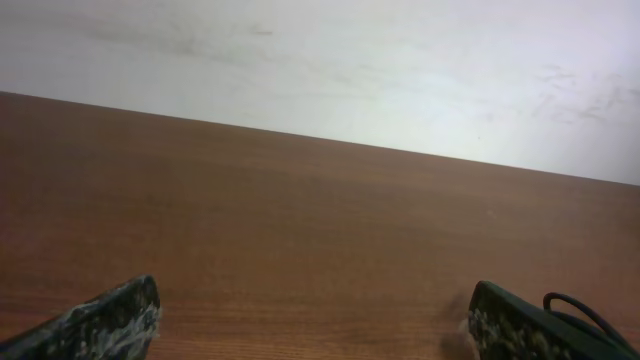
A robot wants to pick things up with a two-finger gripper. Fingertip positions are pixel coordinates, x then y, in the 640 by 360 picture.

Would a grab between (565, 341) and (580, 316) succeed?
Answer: No

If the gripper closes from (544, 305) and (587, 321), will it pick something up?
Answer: Yes

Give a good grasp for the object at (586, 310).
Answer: [[550, 307], [581, 320]]

